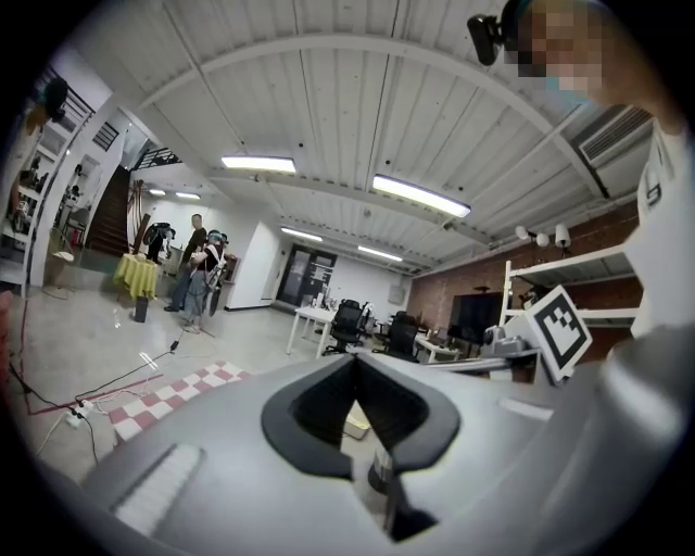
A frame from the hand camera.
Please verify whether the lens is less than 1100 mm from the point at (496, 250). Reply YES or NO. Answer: NO
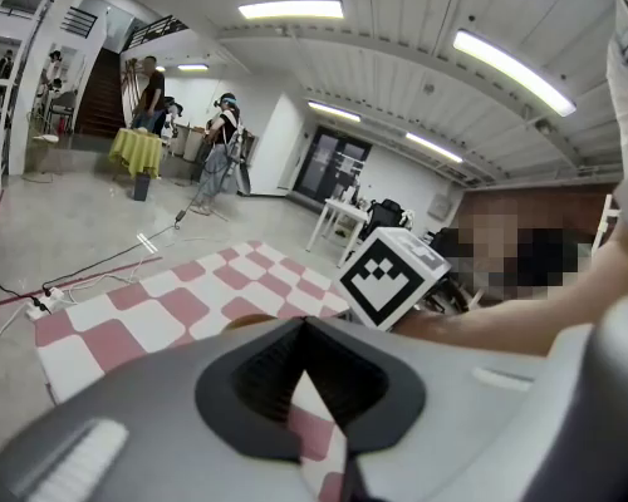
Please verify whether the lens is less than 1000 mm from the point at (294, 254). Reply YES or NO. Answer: NO
